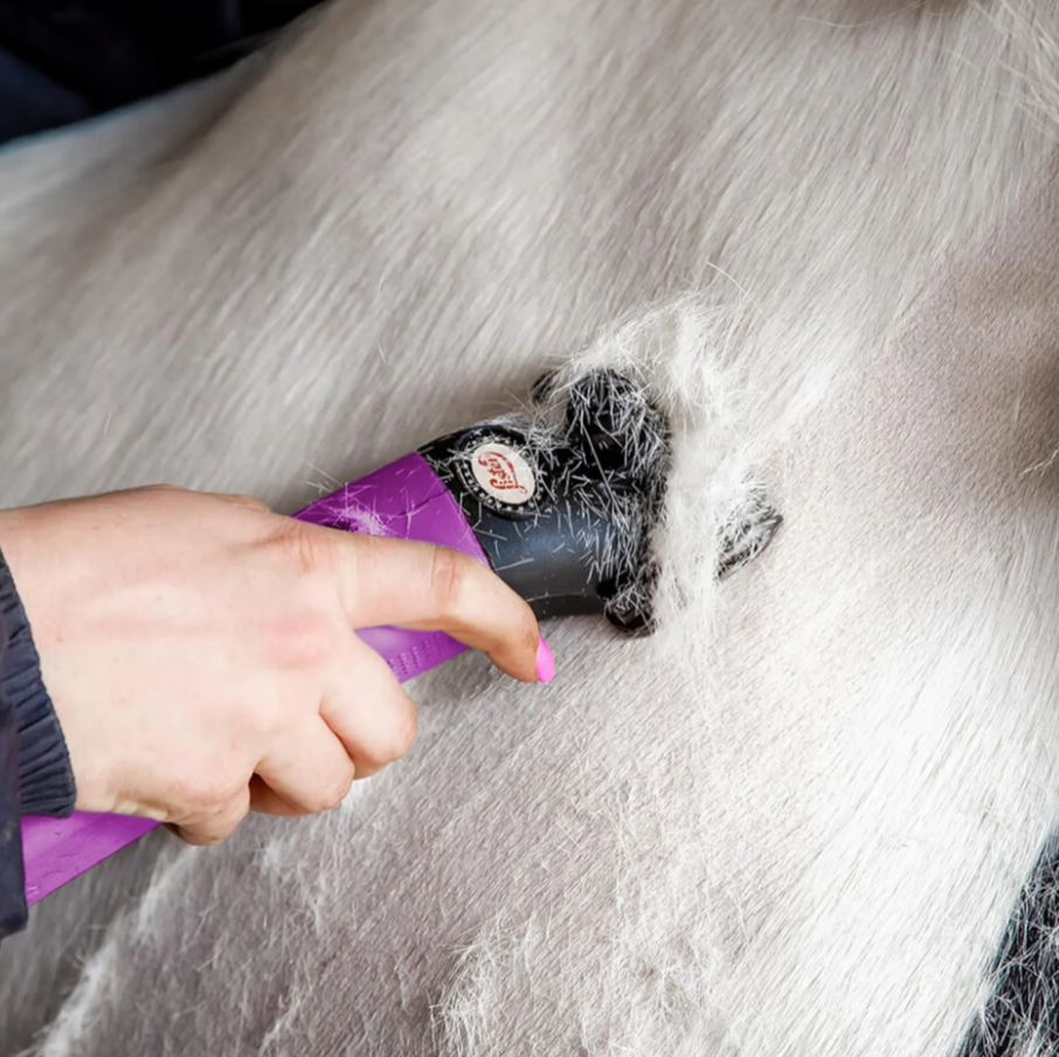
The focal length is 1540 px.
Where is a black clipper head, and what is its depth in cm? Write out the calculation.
Pixel: (578, 501)
Edges: (434, 441), (725, 571)
Size in pixels = √((725 − 434)² + (571 − 441)²) = 319 px
Actual size ≈ 10.0 cm
Depth = focal length × actual size ÷ size in pixels = 1540 × 10.0 ÷ 319 = 48.3 cm
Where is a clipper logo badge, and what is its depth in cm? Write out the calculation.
Pixel: (503, 474)
Edges: (476, 450), (531, 498)
Size in pixels = √((531 − 476)² + (498 − 450)²) = 73 px
Actual size ≈ 2.3 cm
Depth = focal length × actual size ÷ size in pixels = 1540 × 2.3 ÷ 73 = 48.5 cm
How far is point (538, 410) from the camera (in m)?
0.51
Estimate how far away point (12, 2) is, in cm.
60.4
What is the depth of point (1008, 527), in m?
0.47
